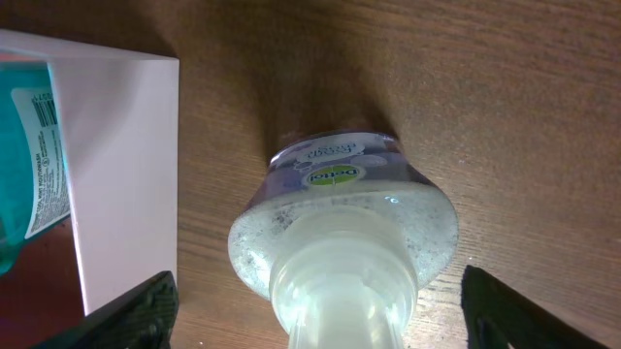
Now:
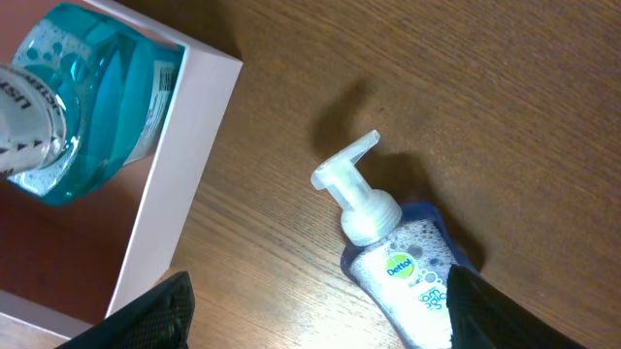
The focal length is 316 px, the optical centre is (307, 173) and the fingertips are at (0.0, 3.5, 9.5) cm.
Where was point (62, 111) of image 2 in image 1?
out of view
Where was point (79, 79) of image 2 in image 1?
out of view
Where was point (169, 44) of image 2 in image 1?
[28, 62]
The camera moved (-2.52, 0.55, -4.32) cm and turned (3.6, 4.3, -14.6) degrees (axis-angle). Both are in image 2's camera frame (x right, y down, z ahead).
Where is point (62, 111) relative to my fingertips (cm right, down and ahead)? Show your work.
Same point in image 1: out of view, so can't triangulate
Depth ~ 10.1 cm
Right of the camera = (x - centre x) * depth / focal length = (62 - 307) * 10.1 / 316 = -7.8 cm
Down from the camera = (y - centre y) * depth / focal length = (111 - 173) * 10.1 / 316 = -2.0 cm
From the fingertips = (right, down, depth) - fingertips = (-7.8, -2.0, 10.1) - (0.0, 3.5, 9.5) = (-7.8, -5.5, 0.6) cm
Would the fingertips close on that exact spot? no
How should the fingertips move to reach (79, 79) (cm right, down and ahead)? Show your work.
Same point in image 1: out of view, so can't triangulate
Depth ~ 10.7 cm
Right of the camera = (x - centre x) * depth / focal length = (79 - 307) * 10.7 / 316 = -7.7 cm
Down from the camera = (y - centre y) * depth / focal length = (79 - 173) * 10.7 / 316 = -3.2 cm
From the fingertips = (right, down, depth) - fingertips = (-7.7, -3.2, 10.7) - (0.0, 3.5, 9.5) = (-7.7, -6.7, 1.2) cm
Would the fingertips close on that exact spot? no
